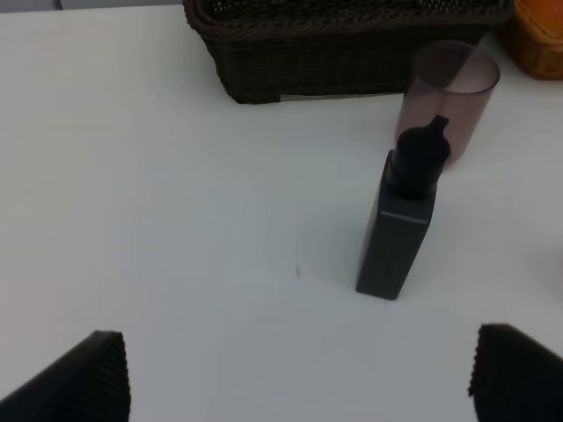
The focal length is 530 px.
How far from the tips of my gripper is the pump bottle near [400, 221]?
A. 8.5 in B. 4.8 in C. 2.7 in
A

